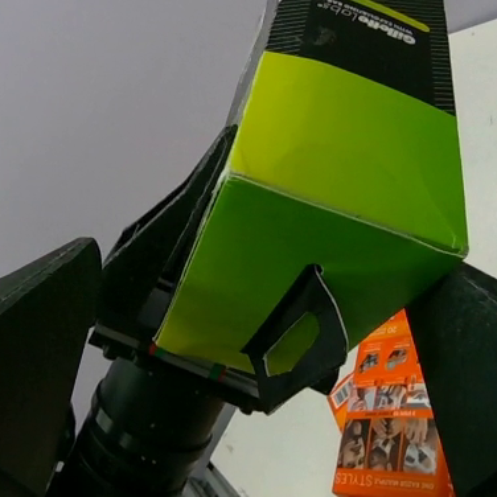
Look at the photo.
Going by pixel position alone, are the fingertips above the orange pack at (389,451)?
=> Yes
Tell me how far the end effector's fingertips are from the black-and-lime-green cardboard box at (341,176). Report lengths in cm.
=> 5.0 centimeters
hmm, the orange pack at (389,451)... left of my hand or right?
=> Right
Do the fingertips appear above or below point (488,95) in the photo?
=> Below
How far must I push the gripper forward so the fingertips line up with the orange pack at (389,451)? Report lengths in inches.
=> 0.6 inches
